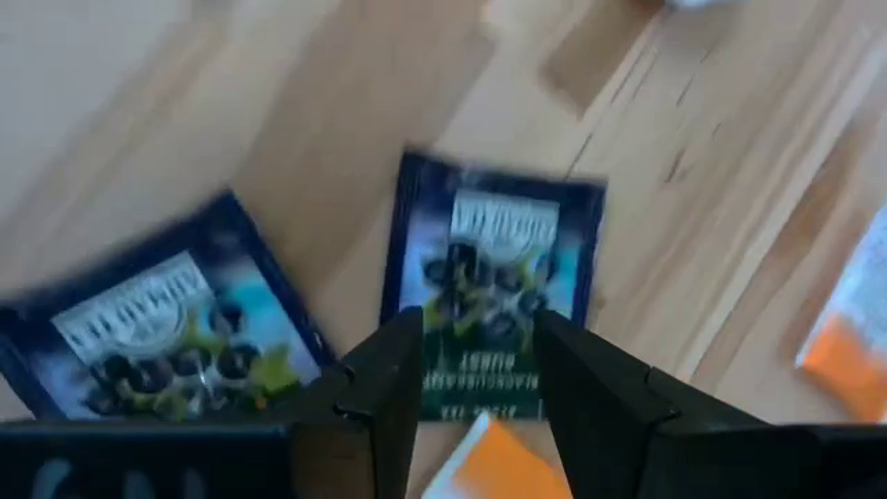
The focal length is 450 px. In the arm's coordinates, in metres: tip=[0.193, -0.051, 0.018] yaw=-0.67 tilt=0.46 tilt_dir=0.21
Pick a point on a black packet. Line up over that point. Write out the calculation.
Black packet: at (495, 279)
Spot straight below the gripper: (464, 321)
Offset right in the picture ≈ 0.010 m
Offset up in the picture ≈ 0.012 m
Picture right, in the arm's axes = (cos(yaw), sin(yaw)) = (cos(-0.67), sin(-0.67)) = (0.784, -0.621)
Picture up, in the arm's axes = (-sin(yaw), cos(yaw)) = (0.621, 0.784)
Move = offset right × picture right + offset up × picture up = 0.010 × (0.784, -0.621) + 0.012 × (0.621, 0.784) = (0.015, 0.003) m
Goal = tip + move = (0.193, -0.051) + (0.015, 0.003) = (0.208, -0.048) m
Distance to move = √(0.015² + 0.003²) = 0.015 m
Lined up to begin with (within 0.02 m)? 0.015 < 0.02, so yes
